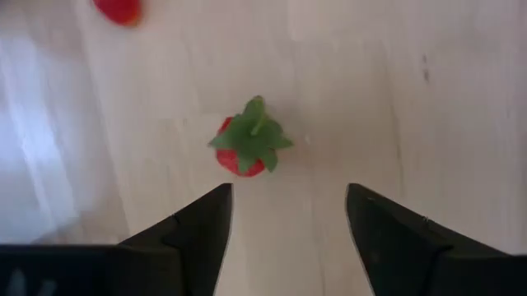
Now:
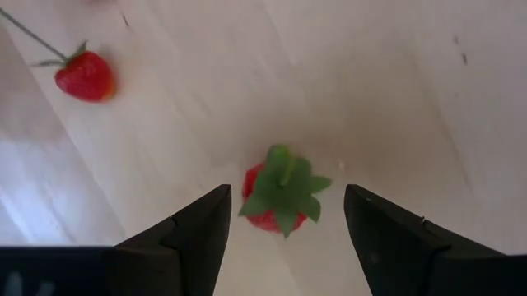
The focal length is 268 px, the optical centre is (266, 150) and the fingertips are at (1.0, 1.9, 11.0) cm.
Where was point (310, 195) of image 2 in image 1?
[273, 150]
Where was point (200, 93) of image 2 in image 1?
[208, 44]
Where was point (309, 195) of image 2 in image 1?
[272, 150]
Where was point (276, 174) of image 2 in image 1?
[248, 124]
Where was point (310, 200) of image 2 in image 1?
[270, 153]
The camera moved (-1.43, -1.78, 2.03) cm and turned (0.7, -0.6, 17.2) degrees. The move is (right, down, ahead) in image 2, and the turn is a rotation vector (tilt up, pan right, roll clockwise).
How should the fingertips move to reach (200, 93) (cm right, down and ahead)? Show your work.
Same point in image 1: (208, 44)
Lens distortion: small
Corrected for the turn = (208, 44) rotated by (-0.7, 0.6, -17.2) degrees = (183, 69)
Shift in y = 69 - 93 = -24 px
Pixels from centre = 69 - 150 = -81 px
Depth = (focal length * move down - pixels from centre * move ahead) / shift = (268 * (-1.78) - (-81) * 2.03) / (-24) = (-477.04 - (-164.43)) / (-24) = -312.61 / (-24) = 13.0 cm
Right of the camera = (x - centre x) * depth / focal length = (200 - 266) * 13.0 / 268 = -3.2 cm
Down from the camera = (y - centre y) * depth / focal length = (93 - 150) * 13.0 / 268 = -2.8 cm
From the fingertips = (right, down, depth) - fingertips = (-3.2, -2.8, 13.0) - (1.0, 1.9, 11.0) = (-4.2, -4.7, 2.0) cm
Would the fingertips close on that exact spot? no
